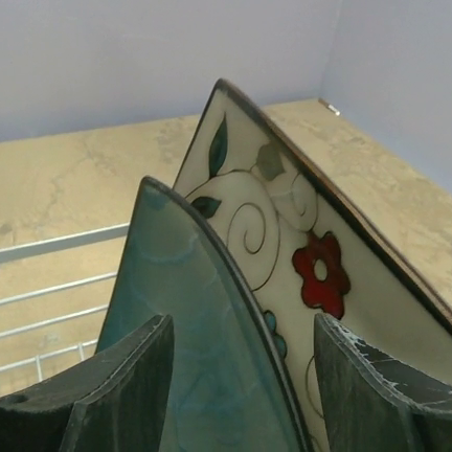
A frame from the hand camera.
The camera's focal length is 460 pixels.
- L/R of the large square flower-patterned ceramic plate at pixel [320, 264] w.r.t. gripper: right
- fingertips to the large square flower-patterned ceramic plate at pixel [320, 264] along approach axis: 3.9 centimetres
